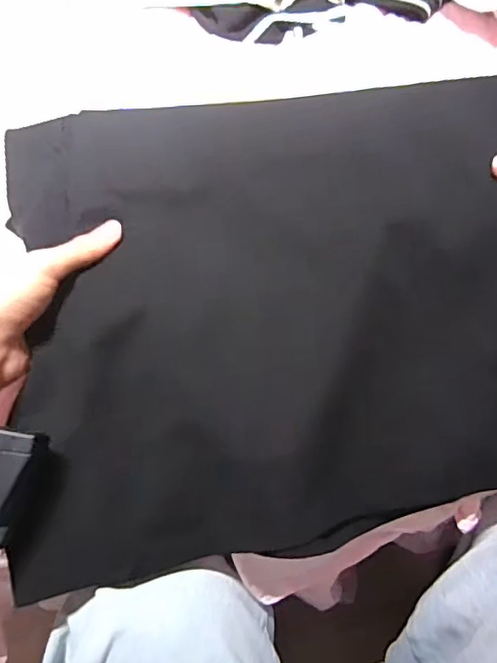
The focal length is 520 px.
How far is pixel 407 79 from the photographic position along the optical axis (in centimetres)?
53.9

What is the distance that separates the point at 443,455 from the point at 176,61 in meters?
0.48

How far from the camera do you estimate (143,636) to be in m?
0.34

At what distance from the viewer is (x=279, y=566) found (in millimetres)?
390

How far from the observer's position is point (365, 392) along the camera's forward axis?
34.5 centimetres

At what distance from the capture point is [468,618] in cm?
37.4

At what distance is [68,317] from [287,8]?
16.74 inches

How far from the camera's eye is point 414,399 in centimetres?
34.0

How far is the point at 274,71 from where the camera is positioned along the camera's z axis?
0.54 m

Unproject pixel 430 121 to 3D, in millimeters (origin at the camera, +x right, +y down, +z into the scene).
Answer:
(160, -179, 426)

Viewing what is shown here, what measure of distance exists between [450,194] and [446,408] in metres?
0.17

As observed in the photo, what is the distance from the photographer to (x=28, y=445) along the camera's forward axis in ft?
1.03

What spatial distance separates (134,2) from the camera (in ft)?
1.90

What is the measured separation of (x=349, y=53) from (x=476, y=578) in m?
0.52

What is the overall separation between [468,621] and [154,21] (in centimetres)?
65.0

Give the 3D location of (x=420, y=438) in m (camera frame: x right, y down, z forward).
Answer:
(0.119, 0.073, 0.336)

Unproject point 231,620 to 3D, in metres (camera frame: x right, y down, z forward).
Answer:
(-0.008, 0.199, 0.357)
